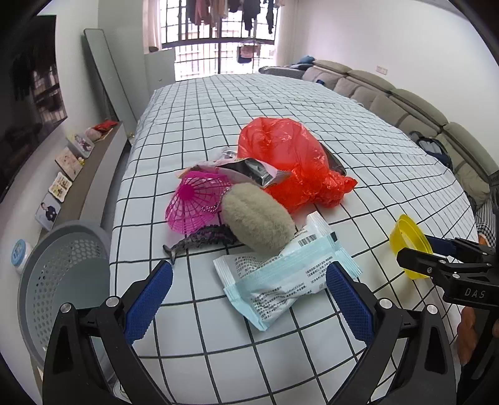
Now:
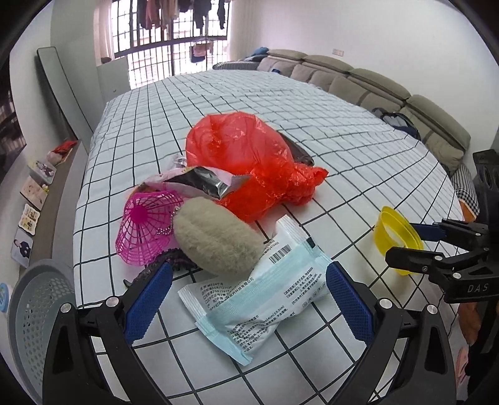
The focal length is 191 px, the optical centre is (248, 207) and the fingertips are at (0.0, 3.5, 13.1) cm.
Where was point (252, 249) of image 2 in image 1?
[286, 229]
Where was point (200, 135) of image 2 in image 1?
[252, 133]
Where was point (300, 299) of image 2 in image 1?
[318, 280]
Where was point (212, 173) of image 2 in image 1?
[261, 165]
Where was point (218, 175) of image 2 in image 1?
[266, 168]
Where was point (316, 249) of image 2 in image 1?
[337, 243]
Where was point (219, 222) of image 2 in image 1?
[263, 203]
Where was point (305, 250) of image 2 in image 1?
[328, 242]
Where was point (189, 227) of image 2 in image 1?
[238, 203]
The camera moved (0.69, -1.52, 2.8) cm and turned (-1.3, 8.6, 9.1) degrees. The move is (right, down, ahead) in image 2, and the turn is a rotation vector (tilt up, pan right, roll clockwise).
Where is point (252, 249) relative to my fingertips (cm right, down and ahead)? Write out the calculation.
Match in image 1: (286, 229)
Lens distortion: small
With the camera's turn undone = (286, 229) rotated by (1.3, -8.6, -9.1) degrees = (259, 220)
Parallax in y = 220 - 249 = -29 px
Pixels from centre = 220 - 207 = 13 px
Depth = (focal length * move down - pixels from centre * move ahead) / parallax = (191 * (-1.52) - 13 * 2.8) / (-29) = (-290.32 - 36.4) / (-29) = -326.72 / (-29) = 11.3 cm
Right of the camera = (x - centre x) * depth / focal length = (252 - 248) * 11.3 / 191 = 0.2 cm
Down from the camera = (y - centre y) * depth / focal length = (249 - 207) * 11.3 / 191 = 2.5 cm
Offset = (right, down, depth) - fingertips = (0.2, 2.5, 11.3) - (0.0, 3.5, 13.1) = (0.2, -1.0, -1.8) cm
Between the fingers? maybe
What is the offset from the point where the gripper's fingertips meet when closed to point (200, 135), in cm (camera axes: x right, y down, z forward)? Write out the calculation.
Match in image 1: (252, 133)
Lens distortion: too large to triangulate
Depth ≈ 16.3 cm
Right of the camera ≈ -4.5 cm
Down from the camera ≈ -6.6 cm
Offset = (right, down, depth) - fingertips = (-4.5, -6.6, 16.3) - (0.0, 3.5, 13.1) = (-4.5, -10.1, 3.2) cm
Between the fingers? no
